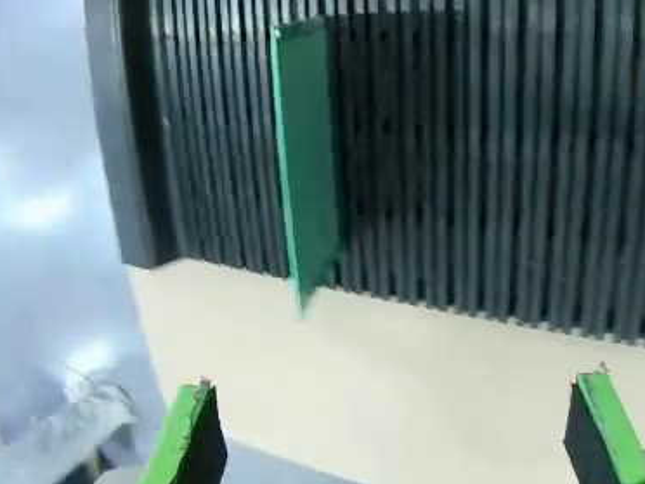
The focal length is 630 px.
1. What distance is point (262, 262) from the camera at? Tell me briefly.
The depth is 36.0 centimetres.
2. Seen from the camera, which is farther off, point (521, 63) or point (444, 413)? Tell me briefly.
Point (444, 413) lies farther out.
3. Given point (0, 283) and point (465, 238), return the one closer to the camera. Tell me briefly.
Should be point (465, 238).
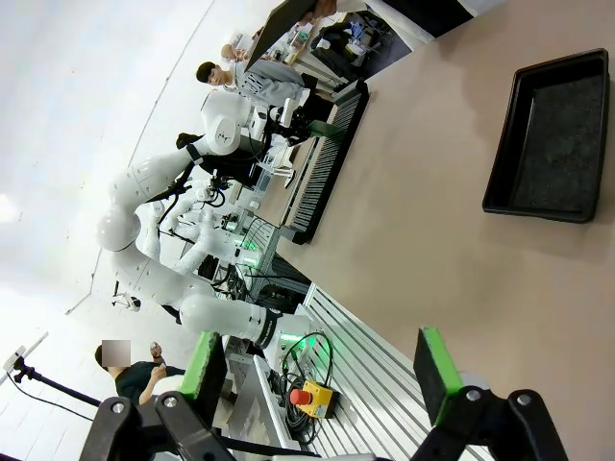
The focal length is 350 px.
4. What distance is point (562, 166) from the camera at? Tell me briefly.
The depth is 26.8 centimetres.
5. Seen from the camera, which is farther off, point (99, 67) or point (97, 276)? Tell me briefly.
Point (97, 276) lies farther out.
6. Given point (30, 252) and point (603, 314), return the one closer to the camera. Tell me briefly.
Should be point (603, 314).
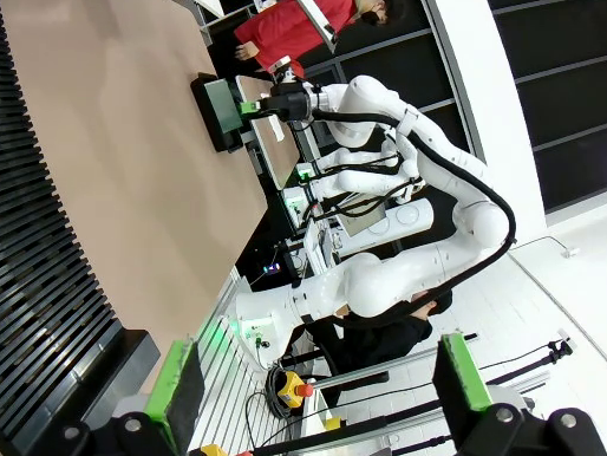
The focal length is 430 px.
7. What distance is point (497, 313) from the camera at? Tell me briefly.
The depth is 391.5 centimetres.
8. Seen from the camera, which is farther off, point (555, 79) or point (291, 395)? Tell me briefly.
Point (555, 79) lies farther out.
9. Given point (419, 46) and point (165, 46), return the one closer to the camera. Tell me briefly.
Should be point (165, 46).
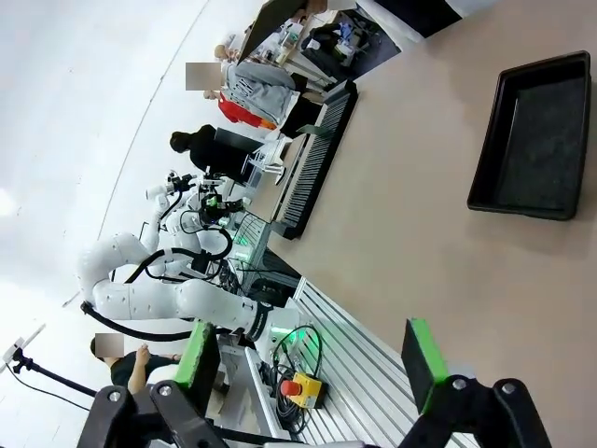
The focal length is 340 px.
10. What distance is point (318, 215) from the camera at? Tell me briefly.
The depth is 84.2 centimetres.
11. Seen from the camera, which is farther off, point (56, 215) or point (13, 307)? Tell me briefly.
Point (56, 215) lies farther out.
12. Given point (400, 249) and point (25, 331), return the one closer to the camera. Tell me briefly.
Should be point (400, 249).
